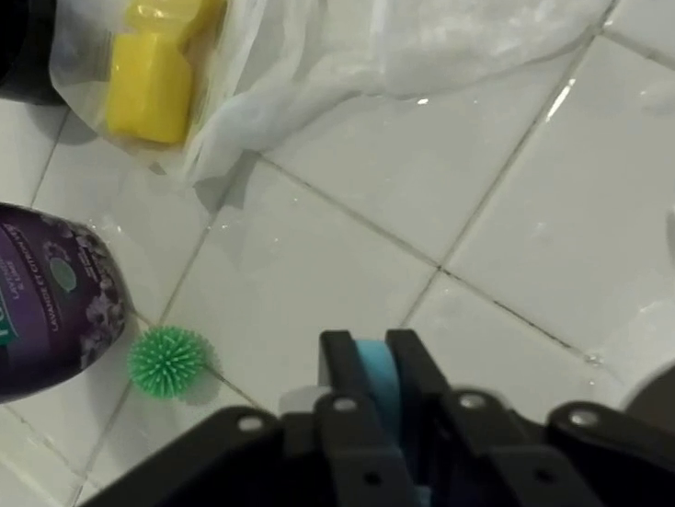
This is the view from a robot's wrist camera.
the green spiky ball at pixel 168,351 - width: 35 millimeters
